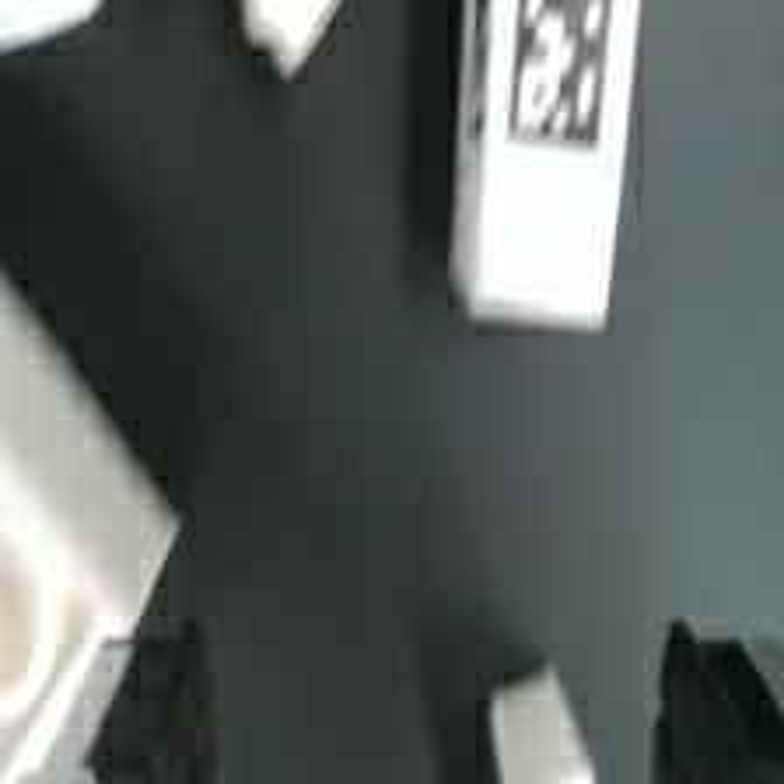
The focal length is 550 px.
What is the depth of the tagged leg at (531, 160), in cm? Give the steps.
Actual size ≈ 3.6 cm
Edges: (457, 155), (621, 167)
Apparent size = sqrt((621 - 457)^2 + (167 - 155)^2) = 164 px
Distance = focal length * actual size / apparent size = 550 * 3.6 / 164 = 12.1 cm
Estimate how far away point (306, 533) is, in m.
0.15
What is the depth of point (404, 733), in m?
0.17
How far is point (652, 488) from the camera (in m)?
0.16
